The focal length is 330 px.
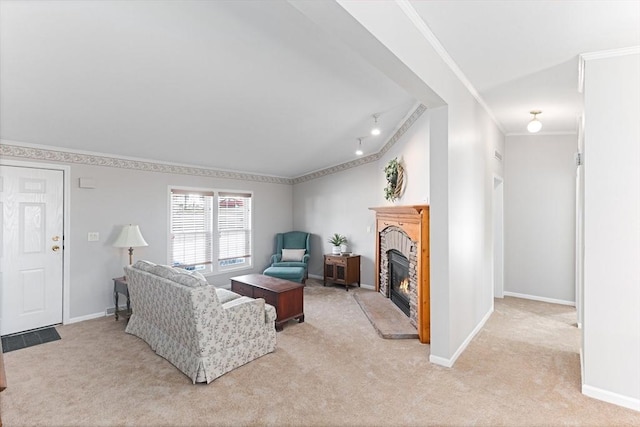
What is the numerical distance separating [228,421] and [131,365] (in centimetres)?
139

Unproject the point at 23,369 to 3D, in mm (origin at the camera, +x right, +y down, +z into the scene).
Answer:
(-2689, 1415, 2951)

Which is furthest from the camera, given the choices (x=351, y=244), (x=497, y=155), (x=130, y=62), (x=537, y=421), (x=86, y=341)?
(x=351, y=244)

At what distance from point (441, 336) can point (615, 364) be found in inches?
47.9

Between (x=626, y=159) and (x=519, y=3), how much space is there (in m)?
1.40

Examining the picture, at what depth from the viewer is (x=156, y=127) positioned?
3838 mm

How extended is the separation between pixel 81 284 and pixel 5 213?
3.85 ft

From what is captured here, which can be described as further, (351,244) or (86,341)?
(351,244)

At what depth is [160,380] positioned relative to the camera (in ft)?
9.08

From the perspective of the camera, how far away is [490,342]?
352 centimetres

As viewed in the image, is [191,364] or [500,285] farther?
[500,285]

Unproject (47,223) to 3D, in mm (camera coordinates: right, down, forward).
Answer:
(-3359, 123, 4012)

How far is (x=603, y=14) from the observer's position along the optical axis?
2.05m

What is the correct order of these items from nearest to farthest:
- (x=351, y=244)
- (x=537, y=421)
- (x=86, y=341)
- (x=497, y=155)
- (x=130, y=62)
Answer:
1. (x=537, y=421)
2. (x=130, y=62)
3. (x=86, y=341)
4. (x=497, y=155)
5. (x=351, y=244)

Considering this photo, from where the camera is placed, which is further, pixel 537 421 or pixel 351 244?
pixel 351 244

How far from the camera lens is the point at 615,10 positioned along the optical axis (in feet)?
6.59

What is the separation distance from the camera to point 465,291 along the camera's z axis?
3373mm

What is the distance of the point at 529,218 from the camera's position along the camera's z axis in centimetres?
514

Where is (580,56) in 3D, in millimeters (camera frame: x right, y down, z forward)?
(2059, -1241, 2572)

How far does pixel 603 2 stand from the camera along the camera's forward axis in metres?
1.96

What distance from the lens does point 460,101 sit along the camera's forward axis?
125 inches

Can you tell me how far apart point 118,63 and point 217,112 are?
114 cm

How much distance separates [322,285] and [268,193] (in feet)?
7.24
